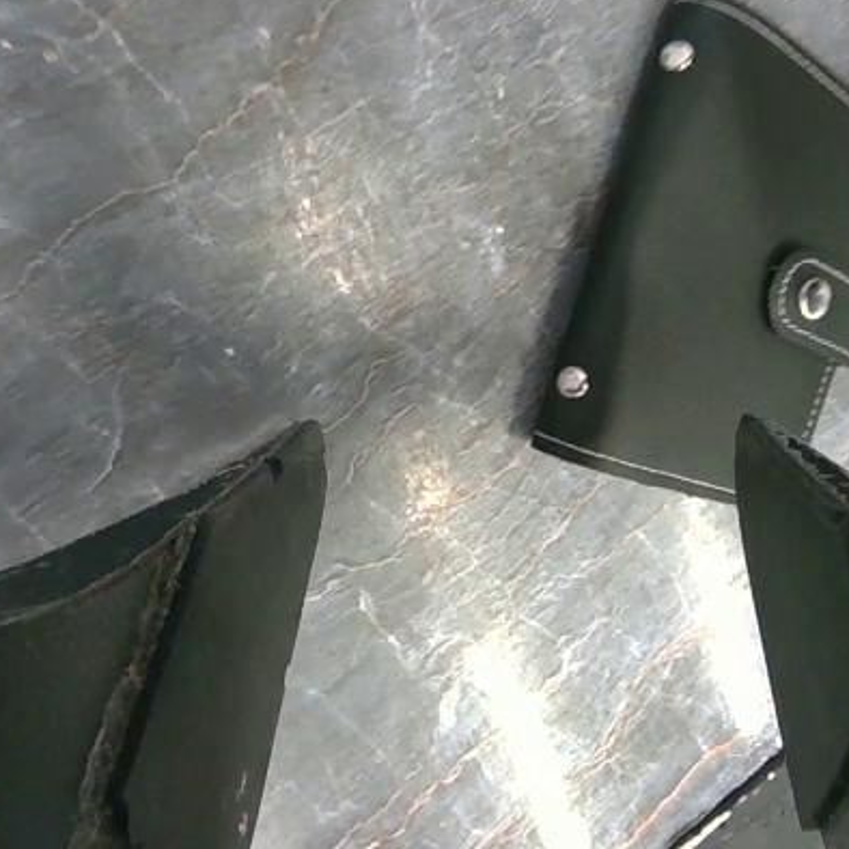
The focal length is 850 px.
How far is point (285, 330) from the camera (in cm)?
15.5
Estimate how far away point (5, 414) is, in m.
0.134
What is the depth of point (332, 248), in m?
0.157
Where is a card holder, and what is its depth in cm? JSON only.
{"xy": [725, 300], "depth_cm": 19.5}
